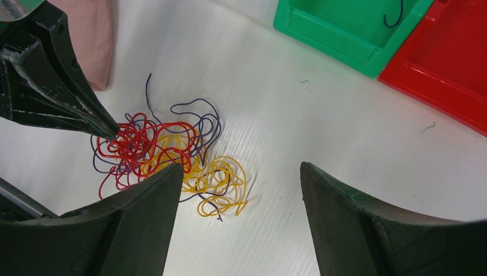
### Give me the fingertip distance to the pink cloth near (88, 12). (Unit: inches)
approx. 13.9 in

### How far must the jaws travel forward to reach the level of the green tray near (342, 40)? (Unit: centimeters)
approx. 14.4 cm

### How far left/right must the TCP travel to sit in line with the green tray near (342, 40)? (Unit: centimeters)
right: 9.9 cm

